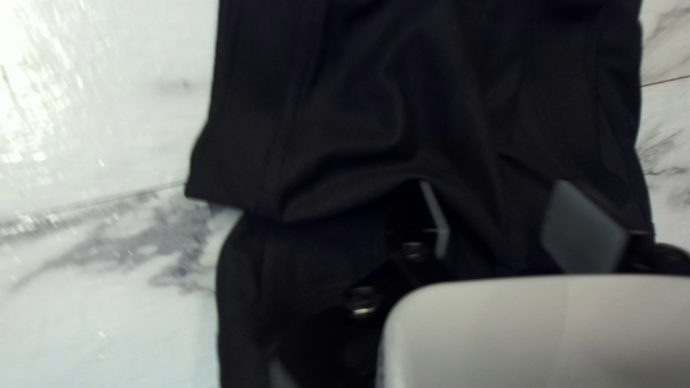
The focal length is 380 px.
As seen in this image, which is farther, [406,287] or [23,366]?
[23,366]

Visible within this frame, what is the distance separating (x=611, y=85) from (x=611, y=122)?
0.02m

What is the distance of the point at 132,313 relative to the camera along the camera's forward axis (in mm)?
166

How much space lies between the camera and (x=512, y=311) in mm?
71

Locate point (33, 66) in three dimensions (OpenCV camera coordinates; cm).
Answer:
(-11.7, -5.0, 14.6)

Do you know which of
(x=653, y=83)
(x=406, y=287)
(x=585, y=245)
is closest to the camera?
(x=406, y=287)

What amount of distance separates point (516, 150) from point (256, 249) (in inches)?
5.48

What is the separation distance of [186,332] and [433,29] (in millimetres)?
174

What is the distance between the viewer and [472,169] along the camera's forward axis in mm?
170

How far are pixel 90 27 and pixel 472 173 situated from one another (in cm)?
17.0

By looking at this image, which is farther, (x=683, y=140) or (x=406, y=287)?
(x=683, y=140)

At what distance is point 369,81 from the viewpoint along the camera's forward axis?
16.6cm

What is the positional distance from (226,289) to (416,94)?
11.7 centimetres

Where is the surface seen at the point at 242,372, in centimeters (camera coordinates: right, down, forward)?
(-3.4, 6.4, 13.8)

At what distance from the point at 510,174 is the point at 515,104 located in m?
0.04

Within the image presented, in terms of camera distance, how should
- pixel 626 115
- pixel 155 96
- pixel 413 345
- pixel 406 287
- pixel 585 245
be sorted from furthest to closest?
pixel 626 115 > pixel 155 96 > pixel 585 245 > pixel 406 287 > pixel 413 345

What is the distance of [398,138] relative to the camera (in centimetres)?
16.2

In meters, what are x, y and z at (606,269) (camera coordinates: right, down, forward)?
(0.090, 0.025, 0.127)

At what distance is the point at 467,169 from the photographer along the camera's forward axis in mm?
171

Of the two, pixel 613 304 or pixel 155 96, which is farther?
pixel 155 96

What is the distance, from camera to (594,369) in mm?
61

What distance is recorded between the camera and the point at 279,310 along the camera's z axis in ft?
0.52

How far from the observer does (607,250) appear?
0.13m
